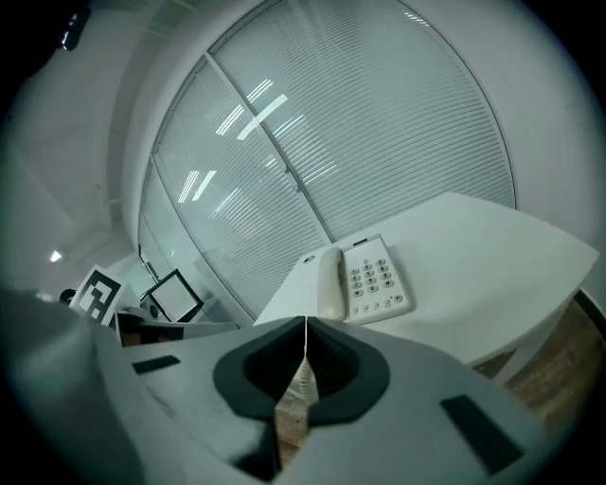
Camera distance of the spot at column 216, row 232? By my estimate, the spot at column 216, row 232 is 97.8 centimeters from the camera.
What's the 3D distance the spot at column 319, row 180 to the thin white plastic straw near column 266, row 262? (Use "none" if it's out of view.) none
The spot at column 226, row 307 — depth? The distance between the lens and the spot at column 226, row 307 is 141.0 centimeters.
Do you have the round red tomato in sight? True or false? False.
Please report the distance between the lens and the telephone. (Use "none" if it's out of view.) From where the picture was taken, the telephone is about 26.1 centimeters away.
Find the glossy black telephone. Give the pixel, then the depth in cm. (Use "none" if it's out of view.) none
